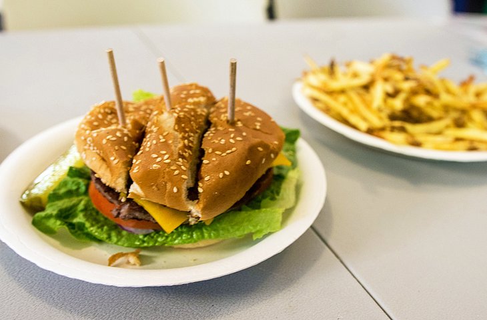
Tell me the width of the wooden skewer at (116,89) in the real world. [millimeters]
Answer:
4 mm
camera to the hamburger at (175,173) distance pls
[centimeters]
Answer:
37.1 cm
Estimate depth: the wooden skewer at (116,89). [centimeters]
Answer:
39.4 cm
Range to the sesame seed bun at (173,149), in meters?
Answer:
0.383 m
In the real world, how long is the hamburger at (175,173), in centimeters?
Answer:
16.2 cm
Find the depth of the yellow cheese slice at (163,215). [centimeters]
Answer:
38.0 cm
